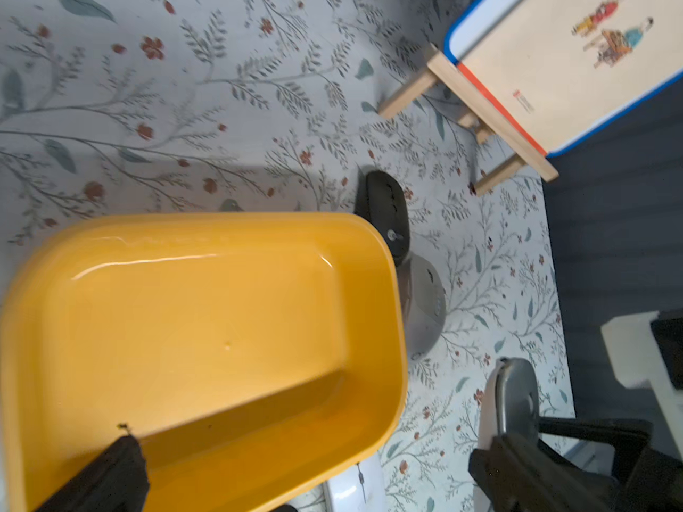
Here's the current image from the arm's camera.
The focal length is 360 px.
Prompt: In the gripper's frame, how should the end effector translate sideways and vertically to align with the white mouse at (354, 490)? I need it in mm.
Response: right: 34 mm; down: 202 mm

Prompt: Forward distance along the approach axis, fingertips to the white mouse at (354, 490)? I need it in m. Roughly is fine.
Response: 0.11 m

